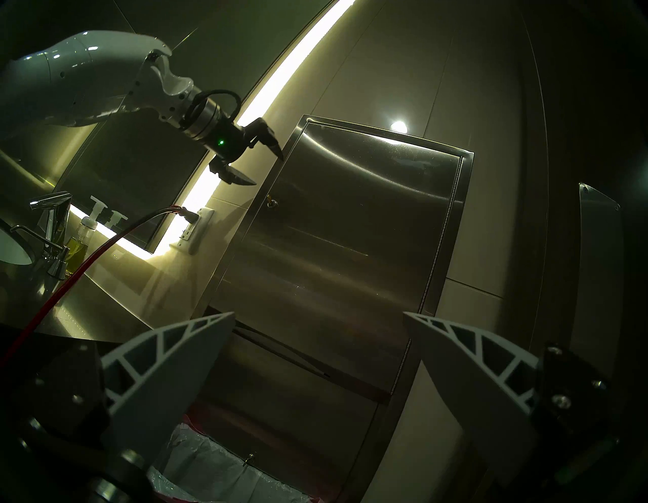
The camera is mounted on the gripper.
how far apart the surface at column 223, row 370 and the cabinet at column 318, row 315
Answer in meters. 0.219 metres
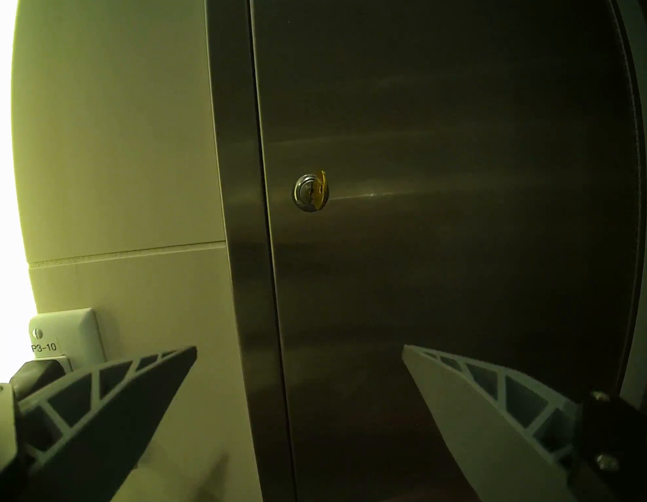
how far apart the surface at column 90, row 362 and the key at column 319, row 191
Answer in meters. 0.177 metres
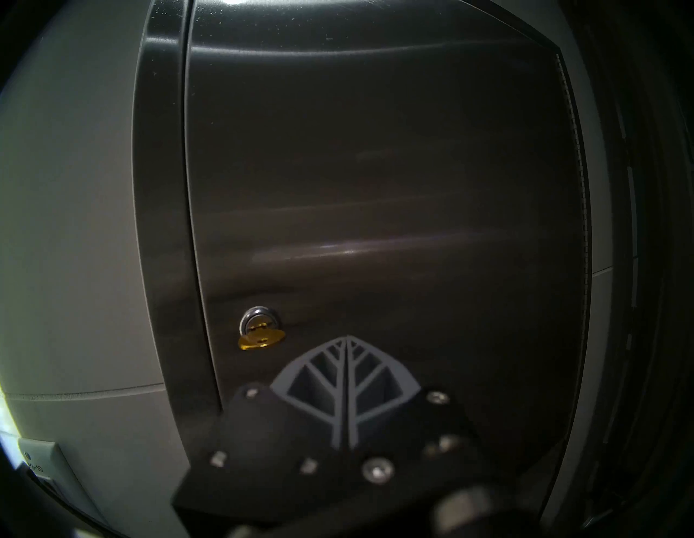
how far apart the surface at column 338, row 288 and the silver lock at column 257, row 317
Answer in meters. 0.048 metres
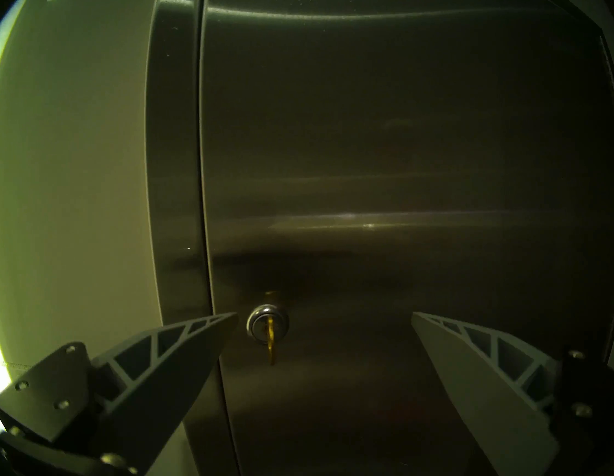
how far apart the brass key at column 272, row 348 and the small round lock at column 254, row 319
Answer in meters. 0.018 metres
